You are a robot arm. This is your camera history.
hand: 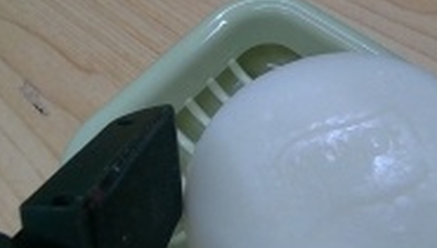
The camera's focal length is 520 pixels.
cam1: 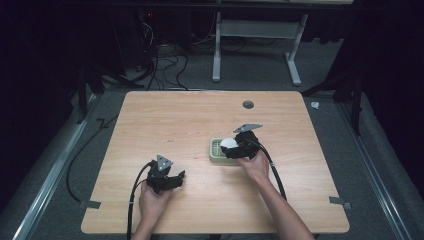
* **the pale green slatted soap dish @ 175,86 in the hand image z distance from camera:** 147 mm.
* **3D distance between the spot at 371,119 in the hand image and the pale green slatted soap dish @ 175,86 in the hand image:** 65 mm.
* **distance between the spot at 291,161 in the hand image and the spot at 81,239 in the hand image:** 42 mm.
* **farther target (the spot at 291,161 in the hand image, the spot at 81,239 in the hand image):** The spot at 291,161 in the hand image.
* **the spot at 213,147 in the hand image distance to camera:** 92 mm.
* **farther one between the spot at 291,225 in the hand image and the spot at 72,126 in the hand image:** The spot at 72,126 in the hand image.
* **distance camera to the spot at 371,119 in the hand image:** 98 mm.
